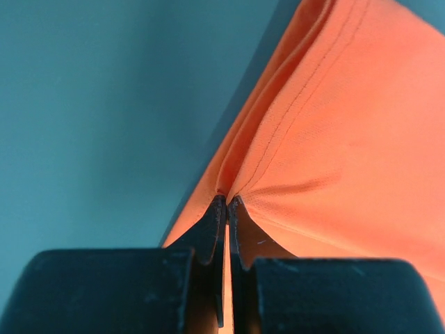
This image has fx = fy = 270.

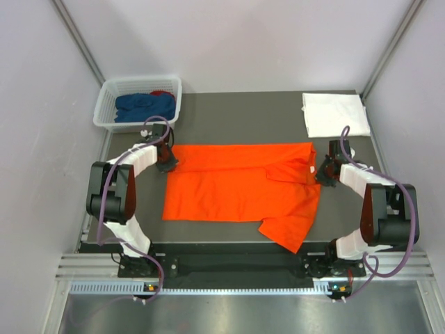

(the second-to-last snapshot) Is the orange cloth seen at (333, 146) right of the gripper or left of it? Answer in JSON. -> {"estimate": "right"}
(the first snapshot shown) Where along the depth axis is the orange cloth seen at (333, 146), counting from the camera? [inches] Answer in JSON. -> {"estimate_in": 5.8}
